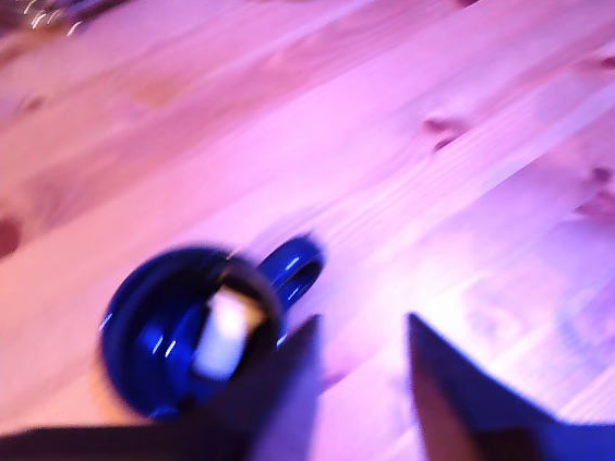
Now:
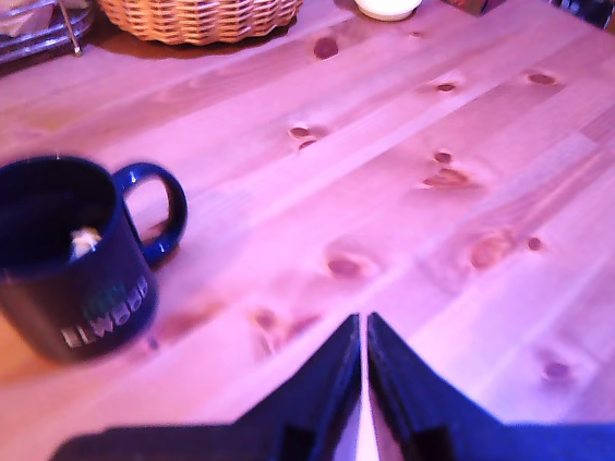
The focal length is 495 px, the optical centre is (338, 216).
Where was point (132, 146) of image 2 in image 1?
[248, 138]
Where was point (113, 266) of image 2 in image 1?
hidden
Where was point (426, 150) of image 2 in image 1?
[583, 163]
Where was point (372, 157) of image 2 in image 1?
[518, 169]
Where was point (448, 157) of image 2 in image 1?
[608, 175]
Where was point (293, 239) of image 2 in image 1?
[427, 280]
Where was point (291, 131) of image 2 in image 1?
[425, 123]
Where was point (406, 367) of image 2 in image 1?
on the gripper
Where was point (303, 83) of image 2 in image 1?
[440, 47]
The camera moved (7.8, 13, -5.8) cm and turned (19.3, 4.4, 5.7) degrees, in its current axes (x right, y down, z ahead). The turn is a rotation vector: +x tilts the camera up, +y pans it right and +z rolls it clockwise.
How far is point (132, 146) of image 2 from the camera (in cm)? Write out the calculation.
In image 1: (248, 138)
Lens distortion: small
With the camera's turn undone = (248, 138) rotated by (-19.3, -4.4, -5.7) degrees = (208, 318)
Parallax in y = 318 - 146 = 172 px
Pixels from centre = 318 - 216 = 102 px
Depth = (focal length × move down - pixels from centre × move ahead) / parallax = (495 × 13 - 102 × (-5.8)) / 172 = (6435 - (-591.6)) / 172 = 7026.6 / 172 = 40.9 cm
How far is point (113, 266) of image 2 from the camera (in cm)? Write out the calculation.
In image 1: hidden, so can't triangulate
Depth ≈ 25.2 cm
